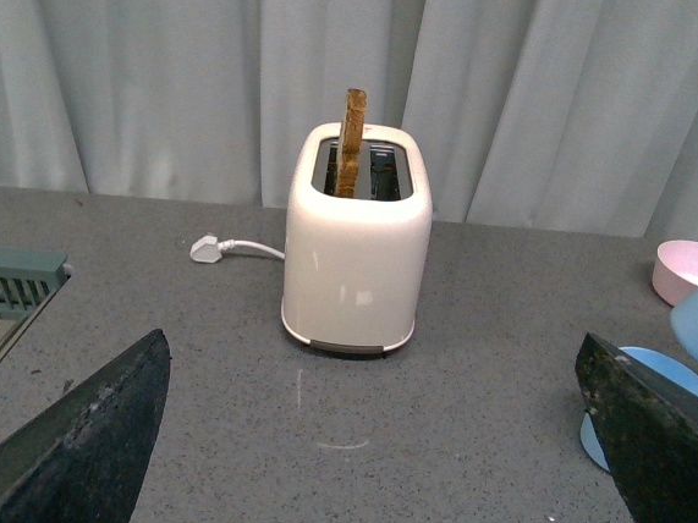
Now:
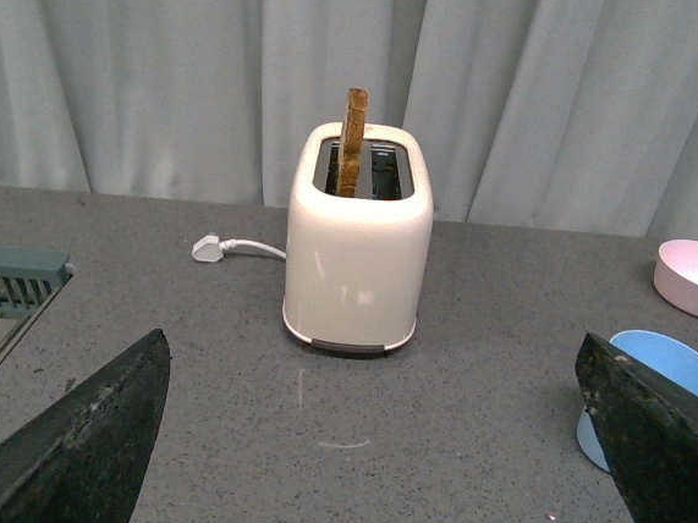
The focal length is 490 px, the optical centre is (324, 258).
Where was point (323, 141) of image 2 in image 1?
[322, 141]
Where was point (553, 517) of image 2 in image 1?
[552, 518]
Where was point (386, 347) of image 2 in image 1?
[385, 348]
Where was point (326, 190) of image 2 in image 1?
[325, 190]
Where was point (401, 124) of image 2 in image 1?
[400, 124]
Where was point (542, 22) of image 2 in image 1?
[540, 22]
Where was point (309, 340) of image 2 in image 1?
[308, 341]
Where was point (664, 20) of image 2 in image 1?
[662, 20]
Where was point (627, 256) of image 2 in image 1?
[626, 256]
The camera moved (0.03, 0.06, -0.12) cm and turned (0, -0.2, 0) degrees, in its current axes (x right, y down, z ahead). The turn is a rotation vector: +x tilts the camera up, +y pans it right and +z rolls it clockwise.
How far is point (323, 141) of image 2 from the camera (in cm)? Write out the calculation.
Match in image 1: (322, 141)
Lens distortion: small
Without the rotation = (322, 141) rotated by (0, 0.2, 0) degrees = (324, 141)
Shift in x = 324 - 323 = 1 px, too small to triangulate
Depth ≈ 50.2 cm
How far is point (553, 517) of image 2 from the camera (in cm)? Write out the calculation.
Match in image 1: (552, 518)
Lens distortion: small
Without the rotation = (552, 518) rotated by (0, 0.2, 0) degrees = (554, 518)
Shift in x = 554 - 553 = 1 px, too small to triangulate
Depth ≈ 36.0 cm
